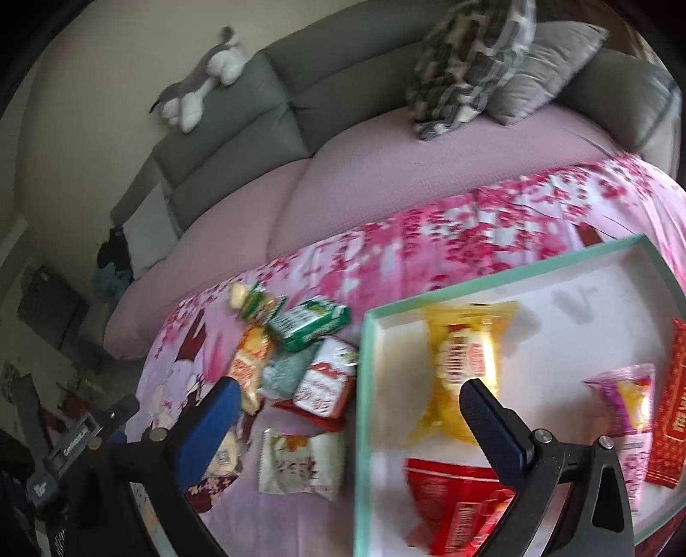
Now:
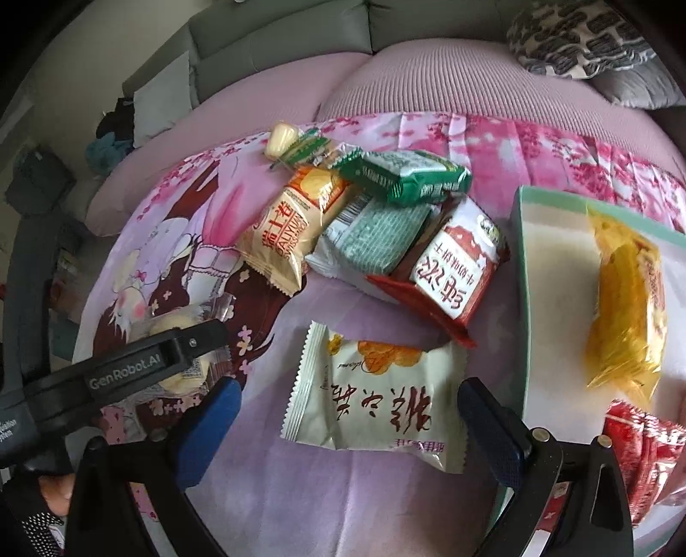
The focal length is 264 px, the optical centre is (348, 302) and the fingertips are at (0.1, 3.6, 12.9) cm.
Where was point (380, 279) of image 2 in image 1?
[281, 404]
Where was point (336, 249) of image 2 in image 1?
[269, 384]
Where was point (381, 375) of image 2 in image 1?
[294, 452]
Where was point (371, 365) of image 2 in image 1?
[290, 447]
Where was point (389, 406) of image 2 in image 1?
[298, 468]
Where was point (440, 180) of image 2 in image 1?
[318, 326]
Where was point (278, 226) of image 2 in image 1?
[237, 375]
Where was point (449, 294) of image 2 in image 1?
[319, 405]
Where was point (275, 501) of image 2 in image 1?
[264, 532]
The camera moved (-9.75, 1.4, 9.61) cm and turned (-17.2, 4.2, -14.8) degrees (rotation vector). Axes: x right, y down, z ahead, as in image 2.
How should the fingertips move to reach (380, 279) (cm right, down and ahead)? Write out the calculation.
Match in image 1: (281, 404)
Lens distortion: small
Without the rotation = (281, 404) rotated by (17.2, -4.2, 14.8) degrees = (251, 300)
Parallax in x = 251 - 380 = -129 px
Pixels from centre = 251 - 348 = -97 px
Depth = (focal length * move right - pixels from centre * move ahead) / parallax = (264 * (-9.75) - (-97) * 9.61) / (-129) = (-2574 - (-932.17)) / (-129) = -1641.83 / (-129) = 12.7 cm
Right of the camera = (x - centre x) * depth / focal length = (380 - 348) * 12.7 / 264 = 1.5 cm
Down from the camera = (y - centre y) * depth / focal length = (279 - 302) * 12.7 / 264 = -1.1 cm
From the fingertips = (right, down, depth) - fingertips = (1.5, -1.1, 12.7) - (0.1, 3.6, 12.9) = (1.4, -4.7, -0.2) cm
Between the fingers? no
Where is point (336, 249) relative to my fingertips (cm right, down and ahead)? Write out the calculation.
Match in image 1: (269, 384)
Lens distortion: too large to triangulate
Depth ~ 14.9 cm
Right of the camera = (x - centre x) * depth / focal length = (336 - 348) * 14.9 / 264 = -0.7 cm
Down from the camera = (y - centre y) * depth / focal length = (249 - 302) * 14.9 / 264 = -3.0 cm
From the fingertips = (right, down, depth) - fingertips = (-0.7, -3.0, 14.9) - (0.1, 3.6, 12.9) = (-0.8, -6.6, 2.0) cm
Between the fingers? no
